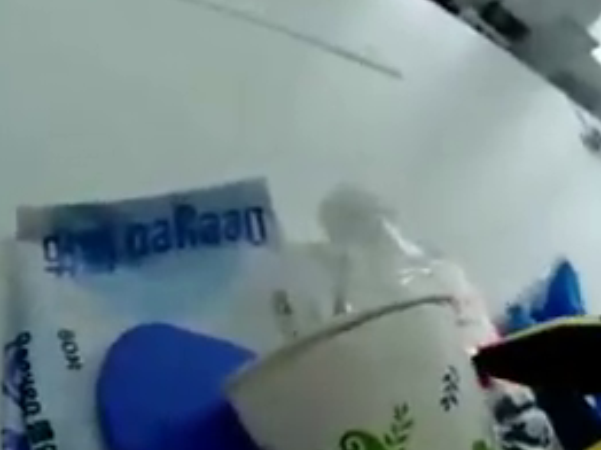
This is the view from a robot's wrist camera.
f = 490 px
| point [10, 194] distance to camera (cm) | 17.8 |
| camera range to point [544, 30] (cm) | 202.6 |
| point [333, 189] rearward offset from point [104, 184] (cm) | 8.6 |
